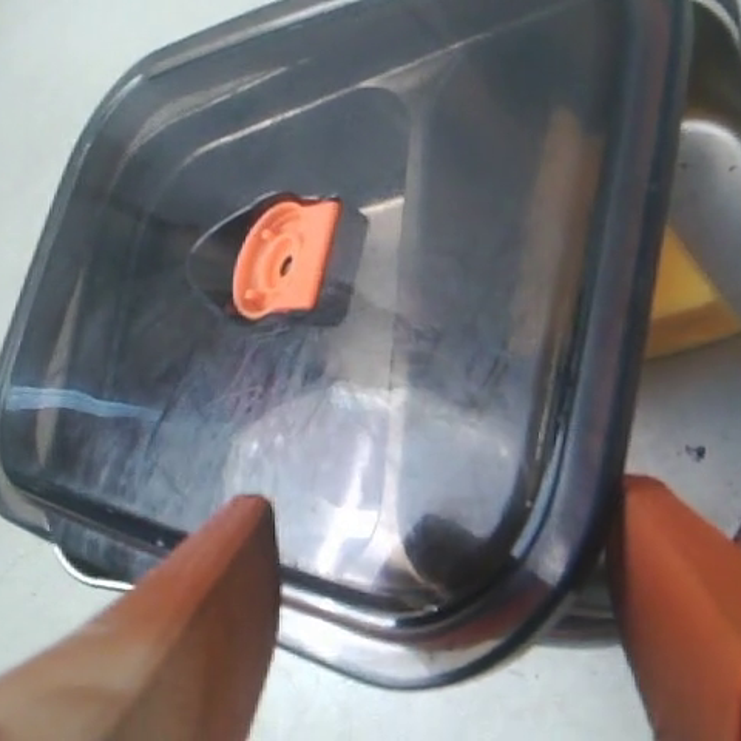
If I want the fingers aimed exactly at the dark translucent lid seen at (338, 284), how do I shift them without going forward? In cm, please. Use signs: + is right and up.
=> -2.3, 2.7
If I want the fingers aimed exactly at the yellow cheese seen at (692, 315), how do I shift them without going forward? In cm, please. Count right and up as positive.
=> 6.0, 1.4
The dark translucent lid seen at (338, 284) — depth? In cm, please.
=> 16.5
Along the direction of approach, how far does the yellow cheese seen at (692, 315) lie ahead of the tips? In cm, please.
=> 7.3
